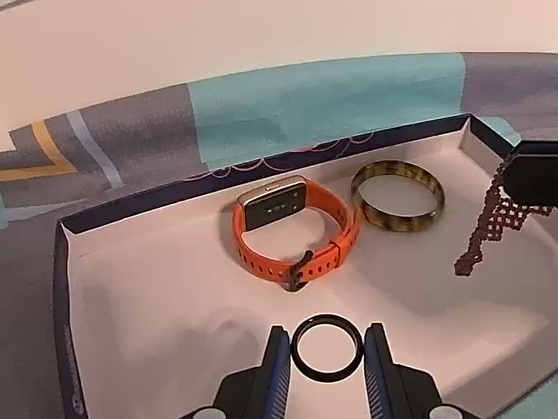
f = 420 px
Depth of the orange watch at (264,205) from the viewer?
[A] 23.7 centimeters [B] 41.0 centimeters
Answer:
A
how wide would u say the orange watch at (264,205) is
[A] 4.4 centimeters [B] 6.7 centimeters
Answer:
B
